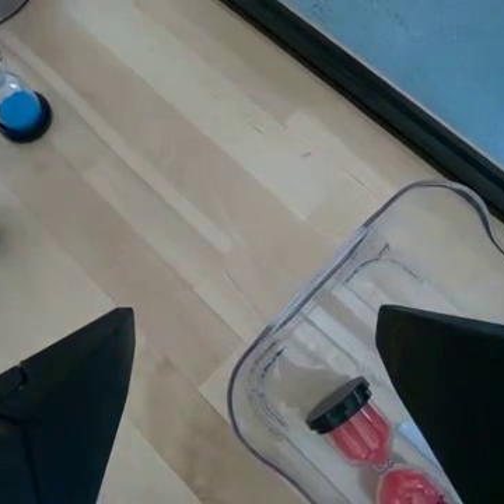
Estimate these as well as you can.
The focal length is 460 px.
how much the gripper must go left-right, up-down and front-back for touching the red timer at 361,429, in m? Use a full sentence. For the jaws to reach the red timer at 361,429, they need to travel 0.073 m to the right, 0.137 m down and 0.118 m forward.
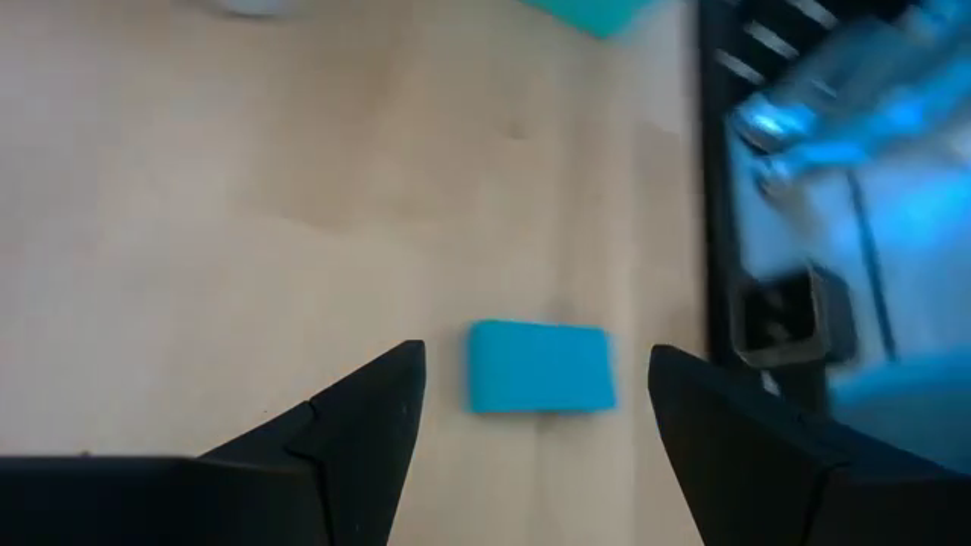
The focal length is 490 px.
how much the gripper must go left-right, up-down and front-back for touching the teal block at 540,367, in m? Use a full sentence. For the jaws to reach the teal block at 540,367, they need to travel 0.010 m to the right, 0.048 m down and 0.080 m forward.
